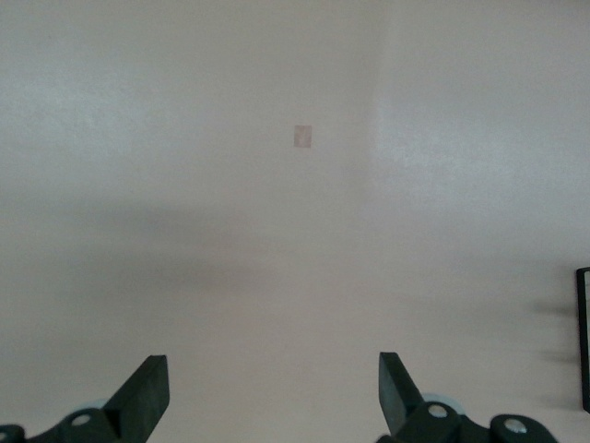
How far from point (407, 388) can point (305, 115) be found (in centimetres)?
42.8

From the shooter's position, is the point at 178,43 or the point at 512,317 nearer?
the point at 178,43

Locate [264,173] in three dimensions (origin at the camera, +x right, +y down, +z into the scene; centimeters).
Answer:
(-4.7, -7.2, 50.3)

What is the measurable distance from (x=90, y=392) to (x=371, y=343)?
17.11 inches

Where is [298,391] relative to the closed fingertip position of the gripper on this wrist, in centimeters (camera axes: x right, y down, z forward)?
(1.1, 19.1, 37.9)

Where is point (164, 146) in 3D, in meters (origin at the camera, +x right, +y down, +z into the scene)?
(-0.187, -0.111, 0.498)

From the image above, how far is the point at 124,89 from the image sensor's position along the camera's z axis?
48.8 centimetres

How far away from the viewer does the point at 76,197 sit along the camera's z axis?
1.663ft

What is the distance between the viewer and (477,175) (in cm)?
50.3

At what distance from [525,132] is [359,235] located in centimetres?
27.3

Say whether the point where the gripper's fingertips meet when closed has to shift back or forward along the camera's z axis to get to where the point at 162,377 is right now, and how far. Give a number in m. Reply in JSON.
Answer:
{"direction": "back", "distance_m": 0.019}

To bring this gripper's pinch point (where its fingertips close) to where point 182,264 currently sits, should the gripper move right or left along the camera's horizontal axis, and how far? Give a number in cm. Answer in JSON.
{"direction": "left", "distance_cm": 15.7}

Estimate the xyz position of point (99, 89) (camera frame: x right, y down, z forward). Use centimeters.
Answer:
(-27.4, -18.8, 48.8)

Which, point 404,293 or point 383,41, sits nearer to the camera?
point 383,41

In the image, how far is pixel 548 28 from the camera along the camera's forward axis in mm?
479

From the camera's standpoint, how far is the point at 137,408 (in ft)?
0.401

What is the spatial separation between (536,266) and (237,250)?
1.439 feet

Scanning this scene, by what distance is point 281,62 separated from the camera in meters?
0.484

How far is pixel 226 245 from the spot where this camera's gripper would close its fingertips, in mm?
365

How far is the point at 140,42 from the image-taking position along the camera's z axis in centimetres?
48.1

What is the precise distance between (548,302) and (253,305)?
0.439 metres

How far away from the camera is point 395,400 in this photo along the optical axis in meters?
0.122

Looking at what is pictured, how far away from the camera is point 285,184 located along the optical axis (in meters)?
0.505

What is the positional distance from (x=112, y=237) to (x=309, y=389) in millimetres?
368

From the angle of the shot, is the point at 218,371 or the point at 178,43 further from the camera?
the point at 218,371
